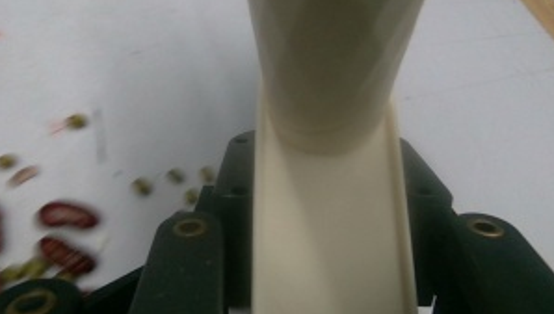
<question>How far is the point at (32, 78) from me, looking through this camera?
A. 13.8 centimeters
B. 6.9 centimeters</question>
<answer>A</answer>
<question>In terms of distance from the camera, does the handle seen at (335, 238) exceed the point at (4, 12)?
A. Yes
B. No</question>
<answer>B</answer>
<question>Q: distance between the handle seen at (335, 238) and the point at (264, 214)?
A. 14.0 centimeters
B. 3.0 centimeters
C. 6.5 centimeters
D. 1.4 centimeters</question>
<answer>D</answer>
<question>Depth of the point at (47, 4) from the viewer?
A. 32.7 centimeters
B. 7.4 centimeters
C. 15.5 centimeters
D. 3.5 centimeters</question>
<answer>C</answer>
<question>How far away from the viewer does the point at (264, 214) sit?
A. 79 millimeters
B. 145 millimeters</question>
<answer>A</answer>
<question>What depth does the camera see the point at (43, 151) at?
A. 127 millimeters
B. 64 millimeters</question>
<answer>A</answer>
